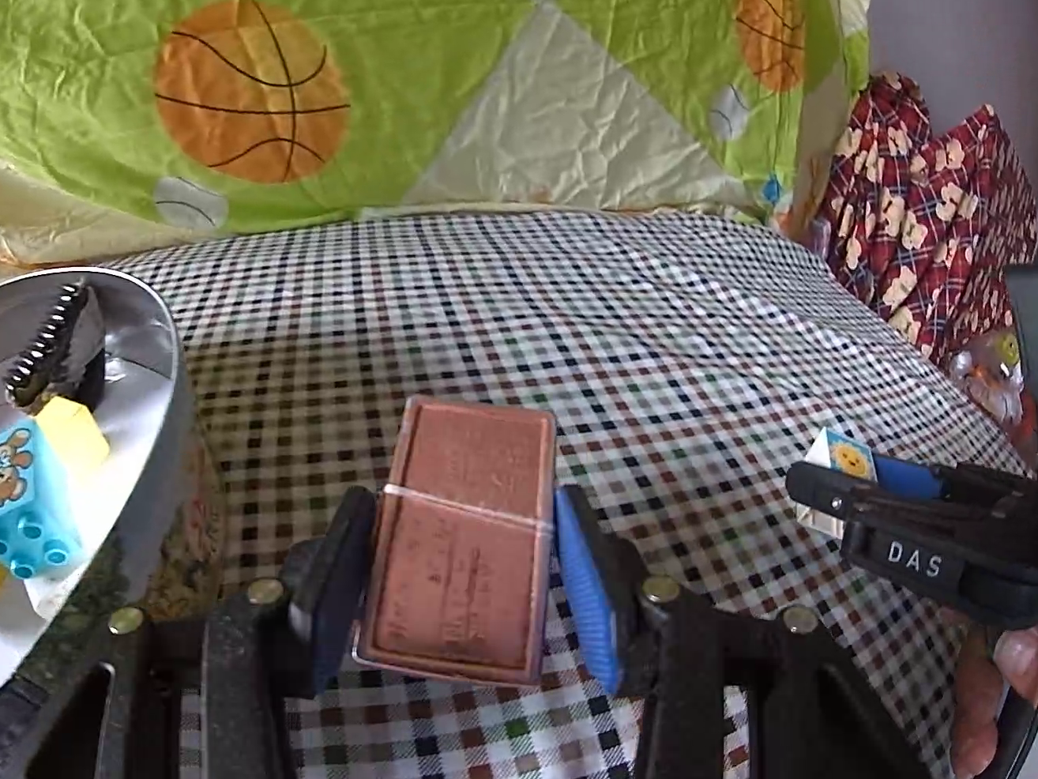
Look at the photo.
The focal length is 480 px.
When the yellow brick at x=75, y=431 and the round metal tin at x=182, y=405 are compared by distance to the camera, the closer is the round metal tin.
The distance from the yellow brick at x=75, y=431 to the round metal tin at x=182, y=405 is 3 in.
The camera is separated from the reddish-brown flat box at x=468, y=594 by 4 in.
